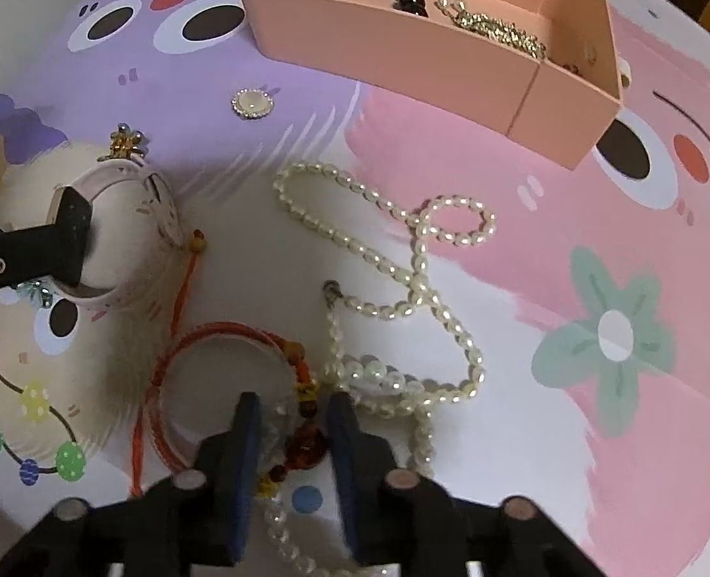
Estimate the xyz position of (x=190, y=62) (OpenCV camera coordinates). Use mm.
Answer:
(-86, -128, 180)

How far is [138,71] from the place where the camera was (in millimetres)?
181

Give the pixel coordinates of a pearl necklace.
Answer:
(395, 270)

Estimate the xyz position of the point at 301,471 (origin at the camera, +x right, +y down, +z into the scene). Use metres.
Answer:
(-0.017, 0.062, 0.122)

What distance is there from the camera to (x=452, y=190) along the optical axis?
0.505ft

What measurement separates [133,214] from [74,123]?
92mm

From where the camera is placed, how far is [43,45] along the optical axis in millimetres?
206

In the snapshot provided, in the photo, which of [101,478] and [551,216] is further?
[551,216]

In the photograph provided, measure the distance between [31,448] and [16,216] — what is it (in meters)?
0.126

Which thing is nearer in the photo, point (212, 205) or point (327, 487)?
point (327, 487)

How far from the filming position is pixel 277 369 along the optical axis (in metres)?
0.132

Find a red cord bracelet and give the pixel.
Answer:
(228, 373)

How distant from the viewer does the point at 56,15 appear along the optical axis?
231 millimetres

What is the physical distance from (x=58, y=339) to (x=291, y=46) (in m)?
0.175

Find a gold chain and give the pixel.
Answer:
(498, 29)

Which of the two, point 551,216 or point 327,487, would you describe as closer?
point 327,487

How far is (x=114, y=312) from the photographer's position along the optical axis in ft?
0.453

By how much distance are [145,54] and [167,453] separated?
22.5 centimetres

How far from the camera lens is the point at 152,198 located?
15.3 centimetres

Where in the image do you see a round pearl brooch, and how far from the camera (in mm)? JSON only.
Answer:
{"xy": [252, 104], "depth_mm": 164}

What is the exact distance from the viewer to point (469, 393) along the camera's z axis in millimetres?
130
